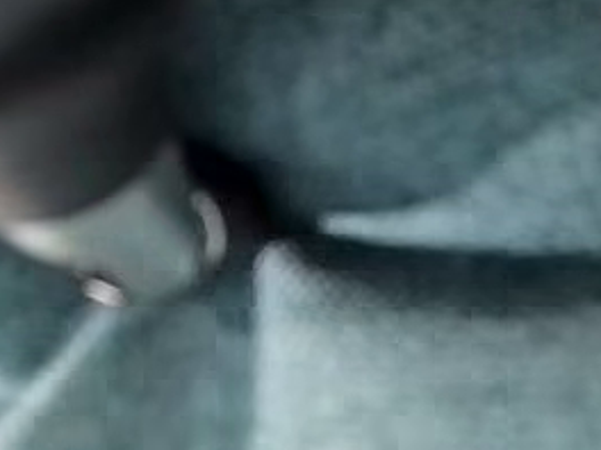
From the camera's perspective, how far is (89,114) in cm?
6.5

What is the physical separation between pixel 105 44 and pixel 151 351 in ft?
0.140

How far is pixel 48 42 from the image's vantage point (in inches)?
2.30

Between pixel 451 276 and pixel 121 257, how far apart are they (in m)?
0.037

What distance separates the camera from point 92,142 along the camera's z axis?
0.222 ft

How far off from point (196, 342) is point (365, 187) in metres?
0.030

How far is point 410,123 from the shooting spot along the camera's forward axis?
70 mm

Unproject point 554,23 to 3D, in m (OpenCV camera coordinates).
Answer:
(0.024, -0.019, 0.066)

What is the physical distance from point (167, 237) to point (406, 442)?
1.34 inches

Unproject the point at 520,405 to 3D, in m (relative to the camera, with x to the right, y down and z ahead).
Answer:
(0.022, 0.018, 0.074)

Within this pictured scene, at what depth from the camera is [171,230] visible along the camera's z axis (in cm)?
8.2

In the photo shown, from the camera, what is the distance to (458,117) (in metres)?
0.069

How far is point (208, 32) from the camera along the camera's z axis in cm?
7.0

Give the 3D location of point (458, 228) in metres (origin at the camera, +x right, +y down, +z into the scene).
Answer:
(0.017, 0.000, 0.077)

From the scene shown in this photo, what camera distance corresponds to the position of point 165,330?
92 millimetres

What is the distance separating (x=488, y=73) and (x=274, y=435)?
0.047m

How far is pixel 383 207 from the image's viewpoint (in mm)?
78
